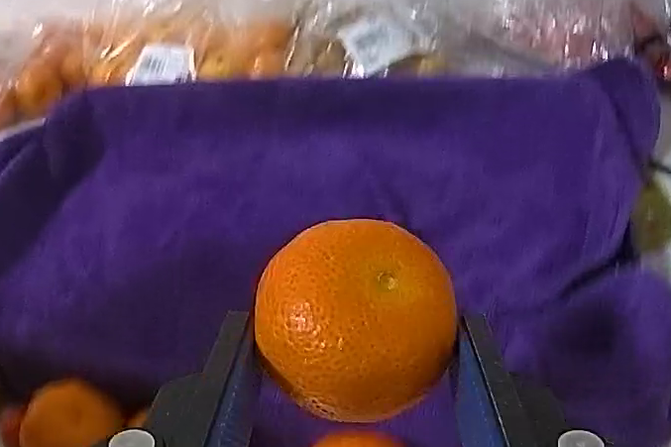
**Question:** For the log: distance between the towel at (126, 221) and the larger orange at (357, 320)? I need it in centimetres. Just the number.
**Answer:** 24.8

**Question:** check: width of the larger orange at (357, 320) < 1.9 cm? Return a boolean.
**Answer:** false

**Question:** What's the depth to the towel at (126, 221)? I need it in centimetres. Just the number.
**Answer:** 32.0

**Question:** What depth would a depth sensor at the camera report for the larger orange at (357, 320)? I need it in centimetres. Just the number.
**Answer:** 10.5

